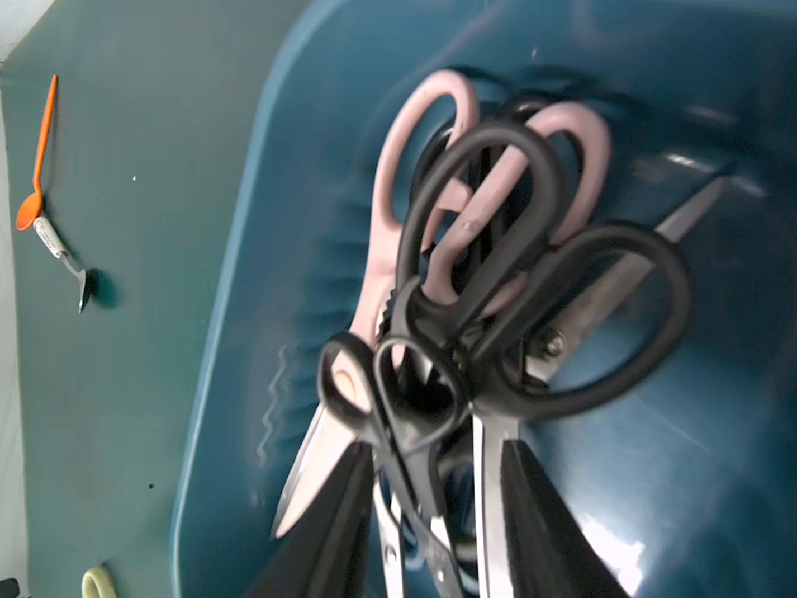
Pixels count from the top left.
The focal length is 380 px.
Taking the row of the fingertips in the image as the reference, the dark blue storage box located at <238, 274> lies above it.
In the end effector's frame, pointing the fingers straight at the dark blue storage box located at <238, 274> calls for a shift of 6.3 centimeters left and 2.5 centimeters up.
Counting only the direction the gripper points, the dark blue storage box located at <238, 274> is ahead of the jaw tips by 4.9 centimeters.
